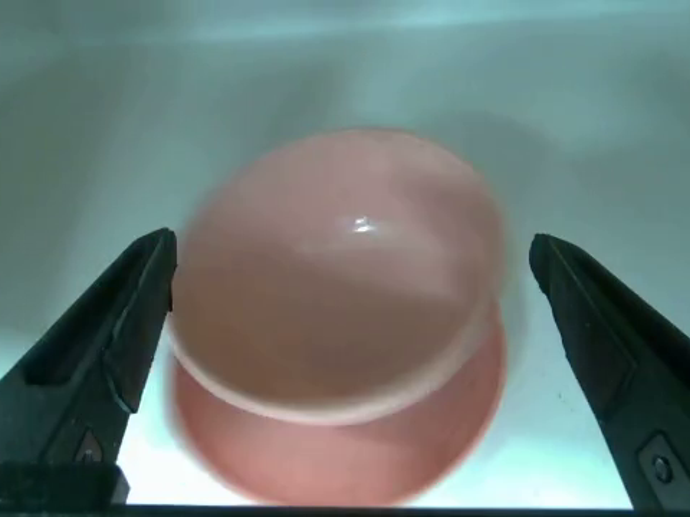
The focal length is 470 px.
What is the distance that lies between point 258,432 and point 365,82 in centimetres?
33.4

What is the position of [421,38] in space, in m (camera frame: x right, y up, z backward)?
(0.075, 0.217, -0.466)

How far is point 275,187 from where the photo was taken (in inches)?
9.96

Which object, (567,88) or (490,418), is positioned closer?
(490,418)

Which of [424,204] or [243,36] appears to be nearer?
[424,204]

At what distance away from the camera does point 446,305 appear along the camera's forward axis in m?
0.23

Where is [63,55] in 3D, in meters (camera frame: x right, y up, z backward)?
(-0.326, 0.236, -0.523)

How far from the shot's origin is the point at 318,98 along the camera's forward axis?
0.43m

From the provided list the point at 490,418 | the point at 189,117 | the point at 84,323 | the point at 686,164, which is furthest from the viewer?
the point at 189,117

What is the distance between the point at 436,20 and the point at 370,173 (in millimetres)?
286

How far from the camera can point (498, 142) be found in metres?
0.37

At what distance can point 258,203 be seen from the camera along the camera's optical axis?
9.81 inches

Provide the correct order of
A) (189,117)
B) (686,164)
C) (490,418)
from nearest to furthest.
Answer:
1. (490,418)
2. (686,164)
3. (189,117)

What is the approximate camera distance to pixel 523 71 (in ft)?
1.39

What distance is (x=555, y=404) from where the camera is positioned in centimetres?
22.8

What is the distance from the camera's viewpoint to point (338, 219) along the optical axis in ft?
0.86

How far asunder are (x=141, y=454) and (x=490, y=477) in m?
0.17

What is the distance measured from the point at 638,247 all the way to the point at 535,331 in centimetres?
9.6

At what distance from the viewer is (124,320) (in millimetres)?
93

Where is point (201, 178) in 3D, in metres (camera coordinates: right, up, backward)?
(-0.117, 0.064, -0.375)

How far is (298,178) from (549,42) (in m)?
0.32

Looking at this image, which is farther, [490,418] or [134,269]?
[490,418]

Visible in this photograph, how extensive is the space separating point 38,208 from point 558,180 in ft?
1.33
